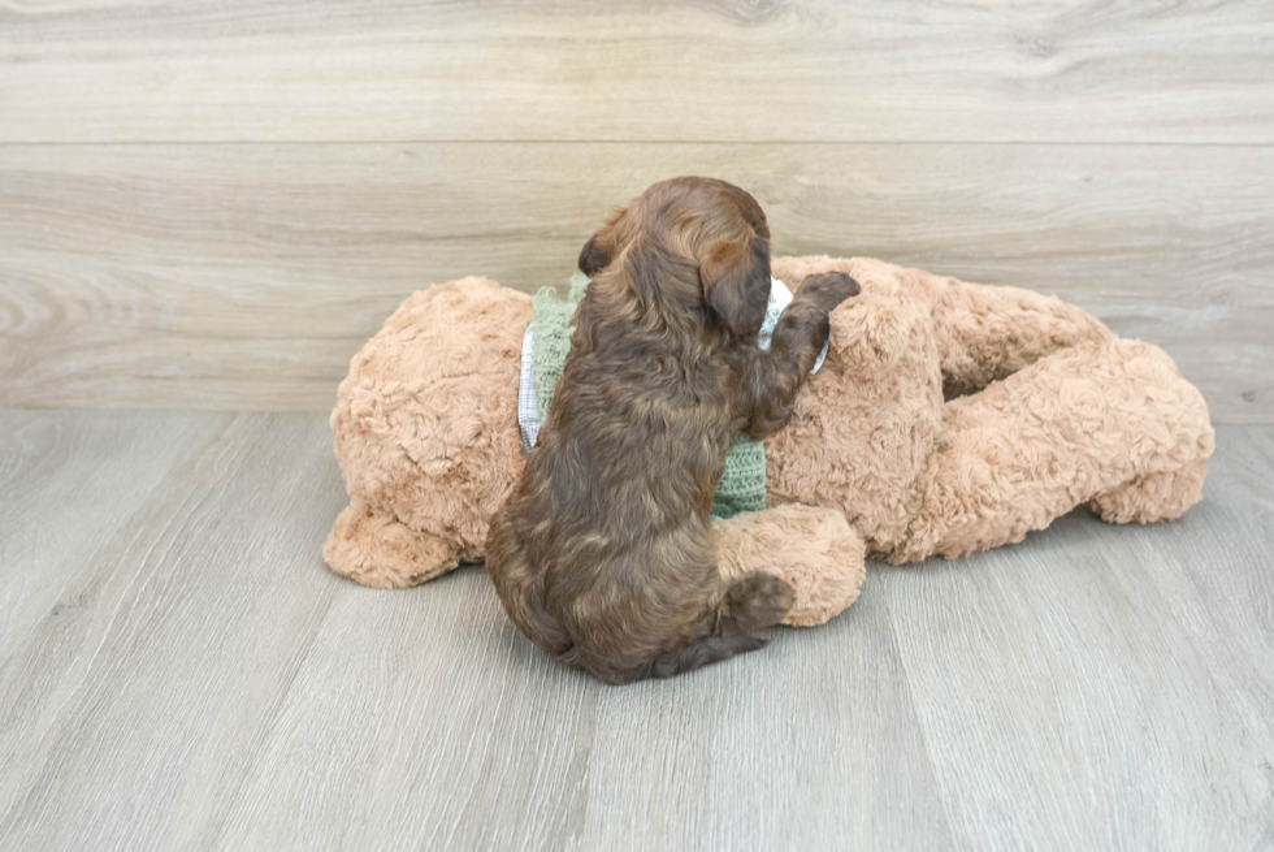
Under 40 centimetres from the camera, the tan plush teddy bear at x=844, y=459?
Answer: Nope.
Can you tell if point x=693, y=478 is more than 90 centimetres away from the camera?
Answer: Nope.
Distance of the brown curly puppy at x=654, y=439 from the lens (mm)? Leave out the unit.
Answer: 685
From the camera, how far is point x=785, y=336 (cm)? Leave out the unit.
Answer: 72.8
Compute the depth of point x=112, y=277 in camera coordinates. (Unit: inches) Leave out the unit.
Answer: 37.0
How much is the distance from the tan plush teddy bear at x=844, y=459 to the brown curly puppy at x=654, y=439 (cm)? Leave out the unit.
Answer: 12.7
